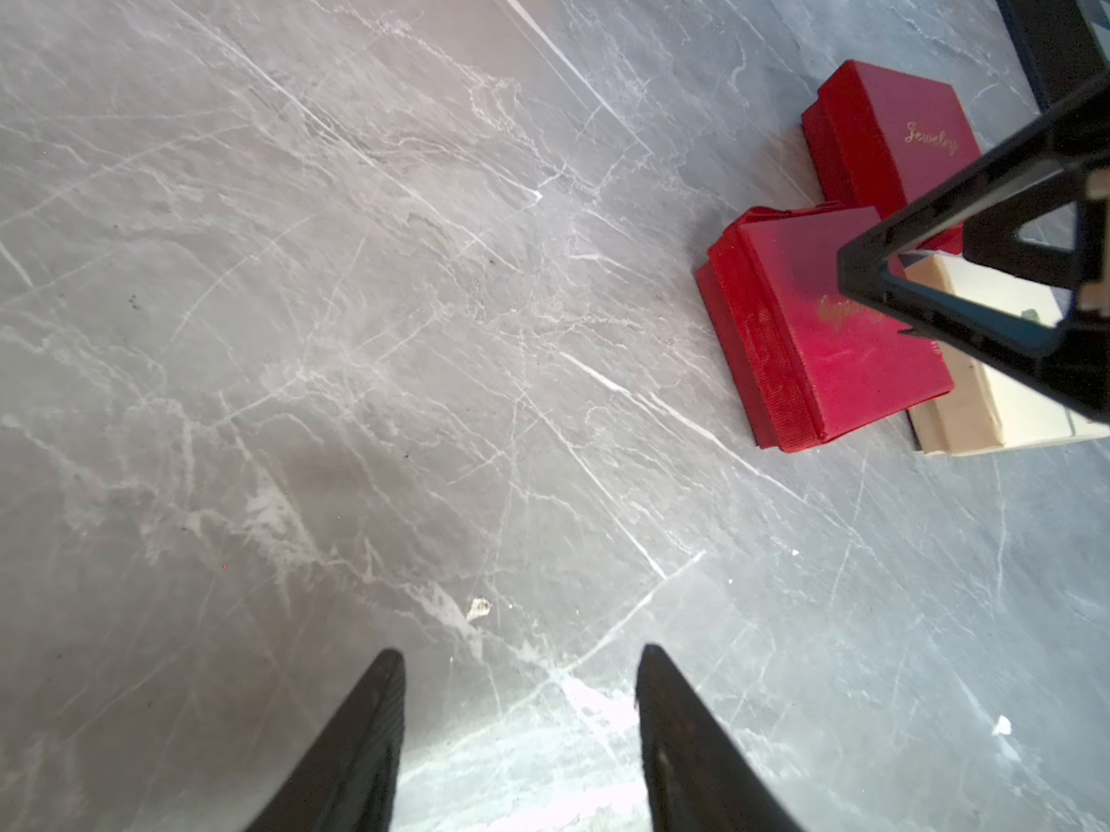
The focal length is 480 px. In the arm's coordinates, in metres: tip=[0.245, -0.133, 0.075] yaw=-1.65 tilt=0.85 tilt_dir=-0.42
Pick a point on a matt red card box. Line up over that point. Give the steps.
Matt red card box: at (830, 372)
Going straight down, the gripper lands at: (454, 633)
Gap right in the picture: about 0.132 m
Gap up in the picture: about 0.085 m
Picture right, in the arm's axes = (cos(yaw), sin(yaw)) = (cos(-1.65), sin(-1.65)) = (-0.079, -0.997)
Picture up, in the arm's axes = (-sin(yaw), cos(yaw)) = (0.997, -0.079)
Move = gap right * picture right + gap up * picture up = 0.132 * (-0.079, -0.997) + 0.085 * (0.997, -0.079) = (0.074, -0.138) m
Target = tip + move = (0.245, -0.133) + (0.074, -0.138) = (0.319, -0.271) m
Distance to move = sqrt(0.074^2 + (-0.138)^2) = 0.157 m
Already lined up (within 0.02 m)? 0.157 >= 0.02, so no
